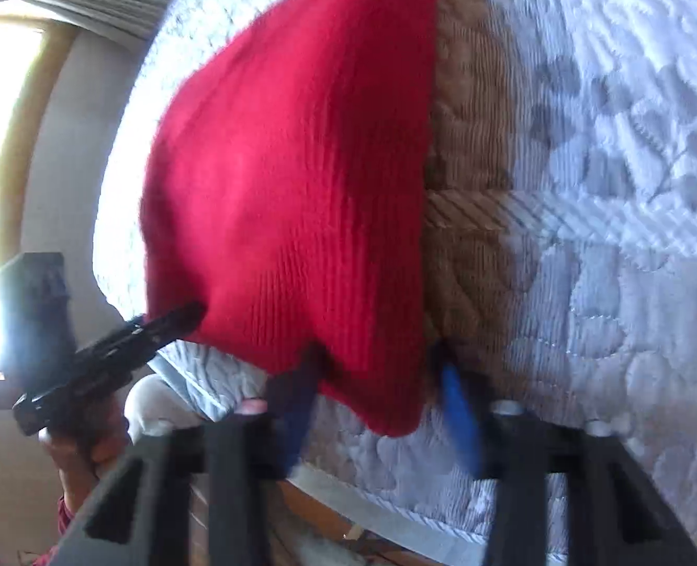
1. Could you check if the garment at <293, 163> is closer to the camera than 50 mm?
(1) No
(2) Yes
(1)
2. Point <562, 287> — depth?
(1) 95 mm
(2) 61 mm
(1)
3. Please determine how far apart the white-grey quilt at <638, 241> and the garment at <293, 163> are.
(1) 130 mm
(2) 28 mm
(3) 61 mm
(1)
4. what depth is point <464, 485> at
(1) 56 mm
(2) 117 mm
(2)
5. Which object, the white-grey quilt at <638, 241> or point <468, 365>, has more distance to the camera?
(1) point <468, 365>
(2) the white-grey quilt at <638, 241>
(1)
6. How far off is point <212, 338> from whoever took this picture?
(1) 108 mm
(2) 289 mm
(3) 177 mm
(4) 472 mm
(3)
